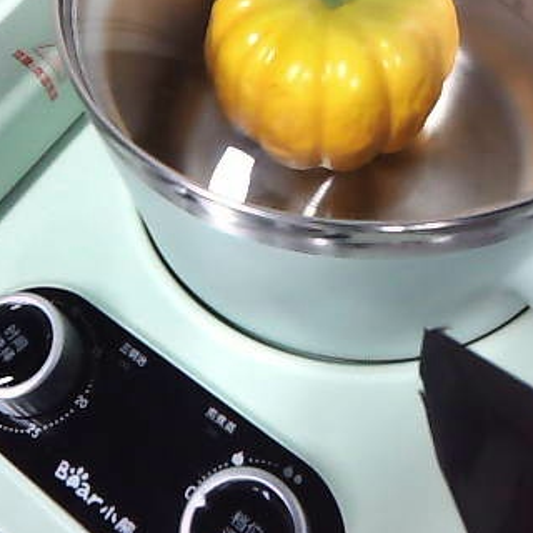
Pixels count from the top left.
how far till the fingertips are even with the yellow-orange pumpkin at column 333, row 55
11.7 cm

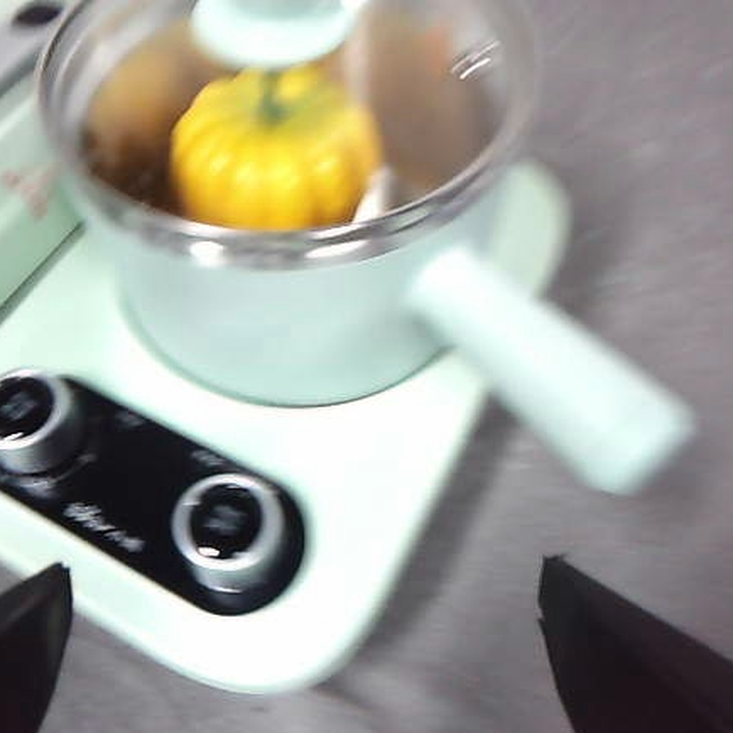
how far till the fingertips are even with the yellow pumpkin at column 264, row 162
19.0 cm

